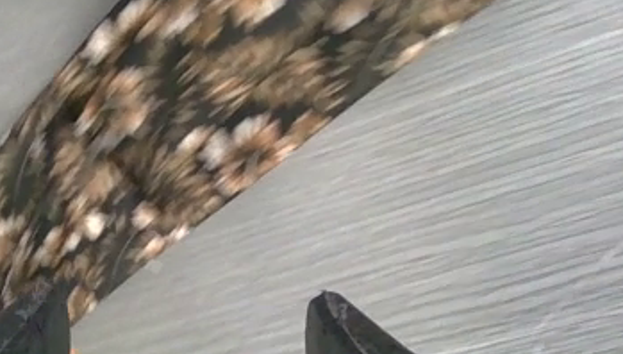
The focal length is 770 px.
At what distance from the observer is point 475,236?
0.245m

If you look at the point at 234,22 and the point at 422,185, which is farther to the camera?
the point at 422,185

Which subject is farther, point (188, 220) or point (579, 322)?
point (579, 322)

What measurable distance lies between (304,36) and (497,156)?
0.223ft

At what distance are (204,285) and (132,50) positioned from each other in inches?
3.25

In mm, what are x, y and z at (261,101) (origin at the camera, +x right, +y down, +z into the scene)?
(-15, -21, 219)

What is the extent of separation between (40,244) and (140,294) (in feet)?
0.125

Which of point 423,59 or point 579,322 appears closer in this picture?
point 423,59

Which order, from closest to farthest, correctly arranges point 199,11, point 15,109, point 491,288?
1. point 199,11
2. point 15,109
3. point 491,288

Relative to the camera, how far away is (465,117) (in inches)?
9.11

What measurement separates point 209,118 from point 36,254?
75 mm

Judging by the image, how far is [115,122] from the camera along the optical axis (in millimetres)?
220

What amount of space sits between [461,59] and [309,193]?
5.9 cm

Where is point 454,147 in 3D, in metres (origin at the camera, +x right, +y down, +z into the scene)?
(0.041, -0.008, 0.235)

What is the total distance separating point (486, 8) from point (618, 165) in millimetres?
61

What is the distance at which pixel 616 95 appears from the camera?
0.751 feet

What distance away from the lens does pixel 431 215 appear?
24.3 centimetres

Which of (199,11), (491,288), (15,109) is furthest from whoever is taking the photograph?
(491,288)

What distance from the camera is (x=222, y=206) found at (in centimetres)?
23.1

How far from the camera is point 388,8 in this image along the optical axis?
21.1 cm

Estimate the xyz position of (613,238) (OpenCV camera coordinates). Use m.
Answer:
(0.089, 0.019, 0.245)

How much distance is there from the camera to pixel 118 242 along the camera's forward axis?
0.769ft

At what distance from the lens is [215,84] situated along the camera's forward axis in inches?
8.51
